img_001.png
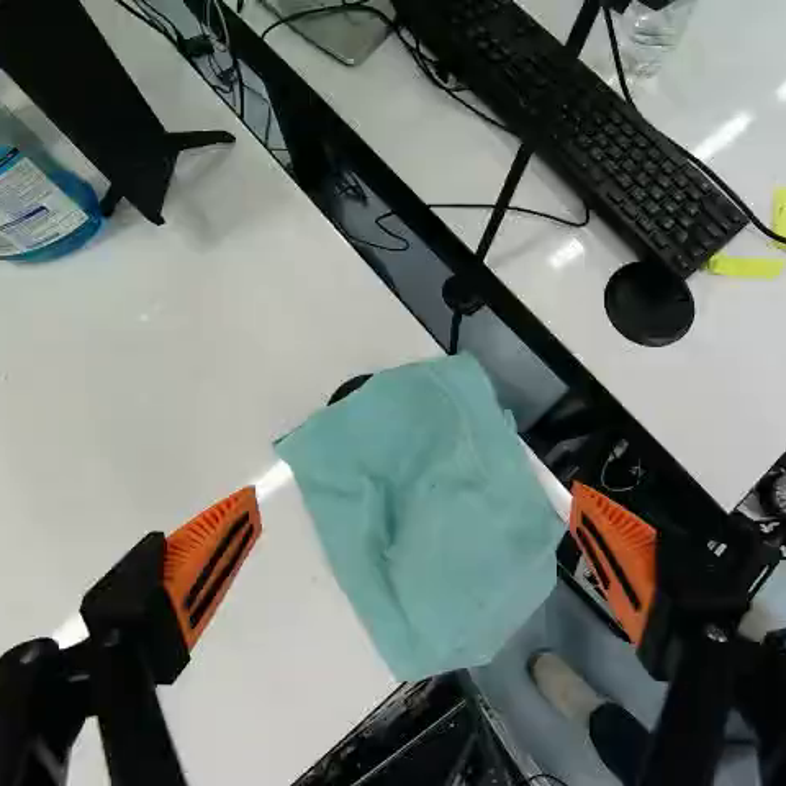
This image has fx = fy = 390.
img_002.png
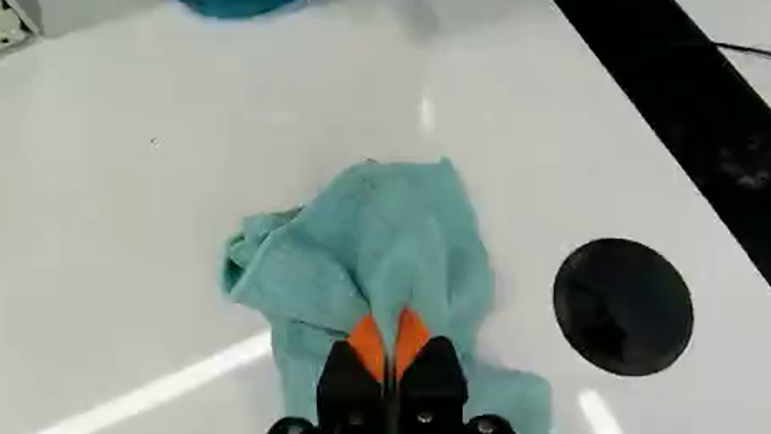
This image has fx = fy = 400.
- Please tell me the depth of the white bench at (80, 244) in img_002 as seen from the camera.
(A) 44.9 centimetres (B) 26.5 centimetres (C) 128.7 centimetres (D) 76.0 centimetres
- B
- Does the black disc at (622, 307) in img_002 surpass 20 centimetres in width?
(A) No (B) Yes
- A
